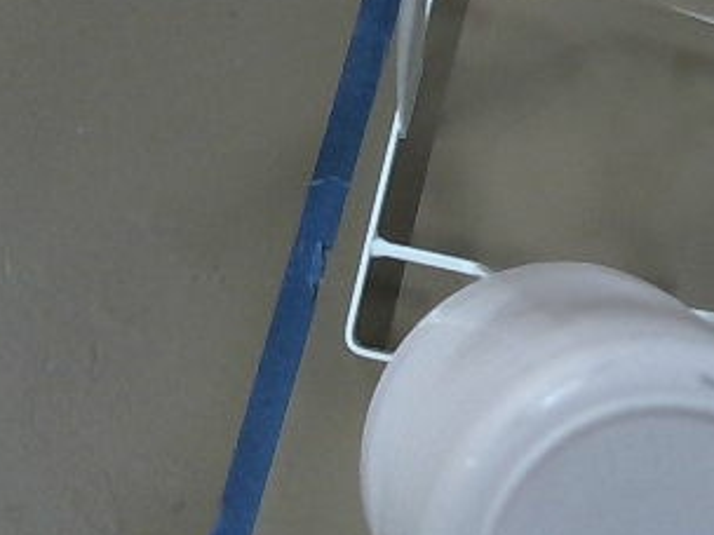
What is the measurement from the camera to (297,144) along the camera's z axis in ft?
0.936

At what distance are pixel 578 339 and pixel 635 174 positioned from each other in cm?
15.7

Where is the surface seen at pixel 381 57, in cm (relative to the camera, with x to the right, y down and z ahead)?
(0.6, -5.5, 28.5)

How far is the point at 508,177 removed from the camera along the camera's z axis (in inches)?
11.09

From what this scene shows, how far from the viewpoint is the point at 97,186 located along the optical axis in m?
0.288

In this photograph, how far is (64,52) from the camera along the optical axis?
28.9 cm

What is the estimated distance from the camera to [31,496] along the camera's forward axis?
289mm

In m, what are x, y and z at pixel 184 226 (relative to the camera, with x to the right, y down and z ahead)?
(-0.044, -0.011, 0.287)

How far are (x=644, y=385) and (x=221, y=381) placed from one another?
0.176 metres

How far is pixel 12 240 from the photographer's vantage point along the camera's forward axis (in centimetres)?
28.9

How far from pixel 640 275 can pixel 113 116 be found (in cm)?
14.3

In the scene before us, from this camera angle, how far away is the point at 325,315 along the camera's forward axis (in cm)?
28.5

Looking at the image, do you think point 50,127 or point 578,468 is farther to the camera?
point 50,127

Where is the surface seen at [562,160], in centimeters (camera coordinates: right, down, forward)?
(5.4, -2.8, 28.1)

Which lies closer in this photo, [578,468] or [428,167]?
[578,468]

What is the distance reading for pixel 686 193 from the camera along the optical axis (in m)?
0.279

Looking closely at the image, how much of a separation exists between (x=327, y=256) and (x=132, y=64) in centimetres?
7.1

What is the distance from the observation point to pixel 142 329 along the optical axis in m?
0.287

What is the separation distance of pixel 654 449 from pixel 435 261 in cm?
15.5

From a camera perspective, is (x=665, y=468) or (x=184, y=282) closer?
(x=665, y=468)

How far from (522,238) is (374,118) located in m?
0.050
